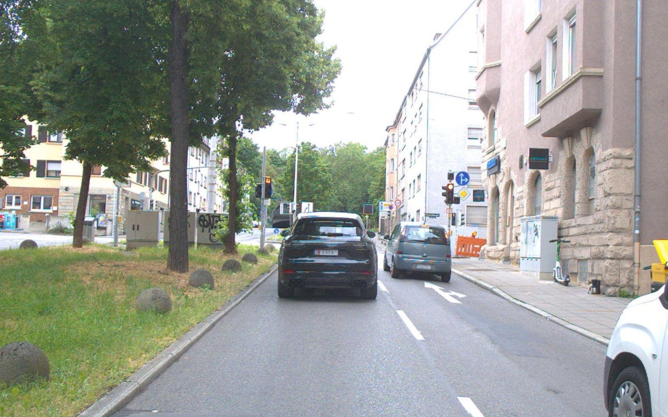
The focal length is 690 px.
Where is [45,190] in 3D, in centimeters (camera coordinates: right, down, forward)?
(-2596, -157, 6256)

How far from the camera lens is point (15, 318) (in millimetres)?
8122

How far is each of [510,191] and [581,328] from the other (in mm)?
16209

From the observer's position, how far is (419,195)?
178 ft

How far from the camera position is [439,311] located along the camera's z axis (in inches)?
492

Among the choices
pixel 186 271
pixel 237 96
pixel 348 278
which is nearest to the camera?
pixel 348 278

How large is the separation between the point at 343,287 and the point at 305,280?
2.41 feet

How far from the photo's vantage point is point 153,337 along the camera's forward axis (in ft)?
26.1

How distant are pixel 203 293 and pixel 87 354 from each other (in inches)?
220

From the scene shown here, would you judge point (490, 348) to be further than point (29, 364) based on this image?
Yes

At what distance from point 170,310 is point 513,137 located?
63.1 ft

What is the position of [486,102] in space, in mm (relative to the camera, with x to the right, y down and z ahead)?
(6625, -4407, 29784)

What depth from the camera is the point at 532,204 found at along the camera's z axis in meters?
23.7

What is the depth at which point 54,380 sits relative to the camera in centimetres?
559

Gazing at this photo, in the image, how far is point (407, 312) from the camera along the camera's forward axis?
462 inches

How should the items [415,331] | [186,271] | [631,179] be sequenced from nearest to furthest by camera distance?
[415,331], [186,271], [631,179]

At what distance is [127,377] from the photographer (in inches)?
245

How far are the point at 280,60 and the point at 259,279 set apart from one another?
5.04 metres

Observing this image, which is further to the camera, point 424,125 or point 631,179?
point 424,125

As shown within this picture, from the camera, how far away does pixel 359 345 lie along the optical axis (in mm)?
8465

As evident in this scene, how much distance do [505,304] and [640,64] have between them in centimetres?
666

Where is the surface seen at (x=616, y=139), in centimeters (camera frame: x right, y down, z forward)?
(678, -157, 1634)

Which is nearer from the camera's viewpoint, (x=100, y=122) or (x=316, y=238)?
(x=316, y=238)
